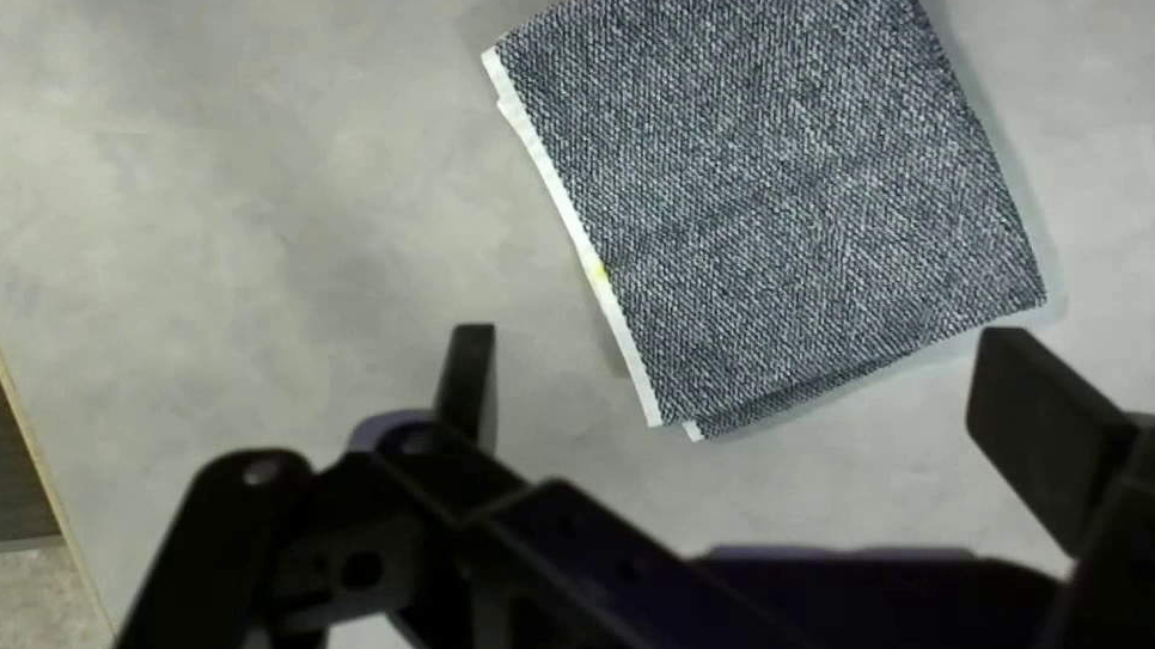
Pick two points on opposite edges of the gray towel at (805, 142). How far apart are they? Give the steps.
Actual size ≈ 20.1 cm
Endpoints: (575, 241), (954, 78)
Size in the image = sqrt((954 - 575)^2 + (241 - 78)^2) = 413 px
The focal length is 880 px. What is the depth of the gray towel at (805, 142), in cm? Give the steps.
Depth = focal length * actual size / size in the image = 880 * 20.1 / 413 = 42.8 cm
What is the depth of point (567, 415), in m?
0.539
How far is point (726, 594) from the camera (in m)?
0.078
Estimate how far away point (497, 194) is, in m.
0.495
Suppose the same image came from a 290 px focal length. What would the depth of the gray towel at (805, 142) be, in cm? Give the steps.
Depth = focal length * actual size / size in the image = 290 * 20.1 / 413 = 14.1 cm
